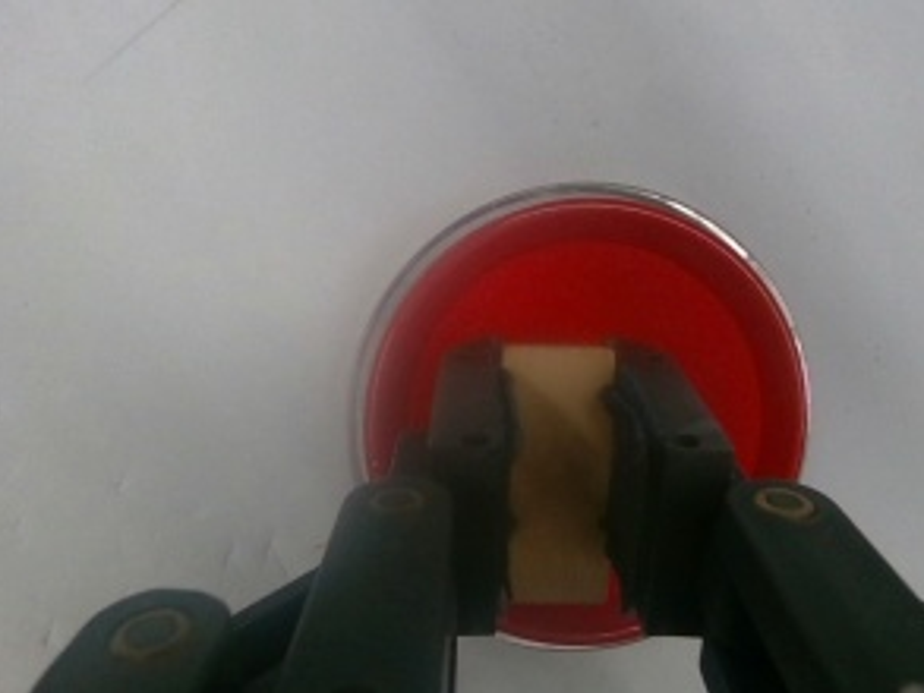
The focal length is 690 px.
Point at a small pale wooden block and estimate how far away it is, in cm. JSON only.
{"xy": [559, 474], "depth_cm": 9.6}
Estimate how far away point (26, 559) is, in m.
0.120
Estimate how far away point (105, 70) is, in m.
0.113
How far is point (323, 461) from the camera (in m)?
0.125
